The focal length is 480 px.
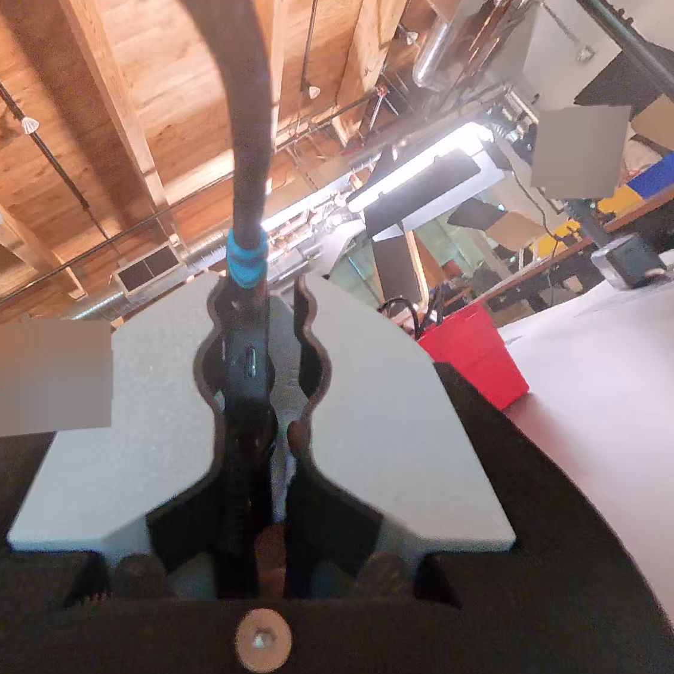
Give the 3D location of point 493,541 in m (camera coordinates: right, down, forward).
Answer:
(0.020, 0.027, 0.069)

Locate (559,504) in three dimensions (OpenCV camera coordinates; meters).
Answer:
(0.030, 0.023, 0.076)

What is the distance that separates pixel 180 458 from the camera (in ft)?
0.239

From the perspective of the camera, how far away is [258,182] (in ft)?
0.299

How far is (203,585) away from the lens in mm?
155

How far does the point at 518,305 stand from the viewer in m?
4.768

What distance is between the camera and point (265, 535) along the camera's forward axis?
0.535ft

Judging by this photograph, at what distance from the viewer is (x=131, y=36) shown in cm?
296.5

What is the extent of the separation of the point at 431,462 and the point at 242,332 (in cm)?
6.9

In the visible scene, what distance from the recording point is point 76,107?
3177 mm

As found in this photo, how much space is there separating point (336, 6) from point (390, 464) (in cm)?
495.9

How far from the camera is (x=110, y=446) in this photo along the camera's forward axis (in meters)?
0.073

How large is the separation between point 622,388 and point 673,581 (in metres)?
0.222

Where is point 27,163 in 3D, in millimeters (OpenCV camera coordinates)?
(-2423, -1366, 3332)

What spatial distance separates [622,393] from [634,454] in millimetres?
105

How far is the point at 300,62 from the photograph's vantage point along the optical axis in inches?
176.16
